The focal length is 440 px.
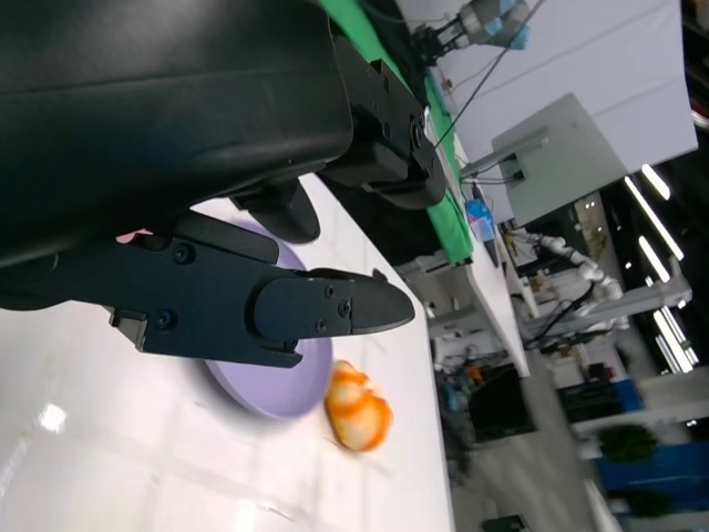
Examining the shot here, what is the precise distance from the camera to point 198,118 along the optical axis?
0.208 ft

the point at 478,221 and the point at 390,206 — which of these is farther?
the point at 478,221

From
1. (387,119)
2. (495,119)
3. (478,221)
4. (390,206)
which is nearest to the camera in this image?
(387,119)

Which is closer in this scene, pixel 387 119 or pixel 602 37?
pixel 387 119

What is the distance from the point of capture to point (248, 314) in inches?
4.01

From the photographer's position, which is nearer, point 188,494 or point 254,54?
point 254,54

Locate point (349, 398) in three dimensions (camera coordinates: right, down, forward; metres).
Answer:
(-0.013, 0.151, 0.500)

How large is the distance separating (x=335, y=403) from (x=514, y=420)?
267.1cm

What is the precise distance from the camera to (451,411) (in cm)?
150.9

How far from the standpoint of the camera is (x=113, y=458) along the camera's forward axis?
277 millimetres

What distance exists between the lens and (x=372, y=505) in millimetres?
517

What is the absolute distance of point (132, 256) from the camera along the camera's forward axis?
3.23 inches

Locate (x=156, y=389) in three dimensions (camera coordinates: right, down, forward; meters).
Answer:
(-0.151, 0.091, 0.323)

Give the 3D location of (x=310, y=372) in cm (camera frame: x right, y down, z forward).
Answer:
(-5.4, 11.7, 48.1)

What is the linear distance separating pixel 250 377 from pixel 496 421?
9.288 feet

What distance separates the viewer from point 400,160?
139 millimetres

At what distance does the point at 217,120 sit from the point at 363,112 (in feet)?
0.20

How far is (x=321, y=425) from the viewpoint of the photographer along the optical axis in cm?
48.9

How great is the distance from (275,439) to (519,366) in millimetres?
1396

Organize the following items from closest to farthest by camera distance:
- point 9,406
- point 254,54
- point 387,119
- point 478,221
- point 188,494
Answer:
point 254,54
point 387,119
point 9,406
point 188,494
point 478,221

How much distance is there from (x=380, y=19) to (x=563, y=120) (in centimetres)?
78.4

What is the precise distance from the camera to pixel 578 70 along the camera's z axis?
1.84m

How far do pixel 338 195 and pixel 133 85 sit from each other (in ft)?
3.40
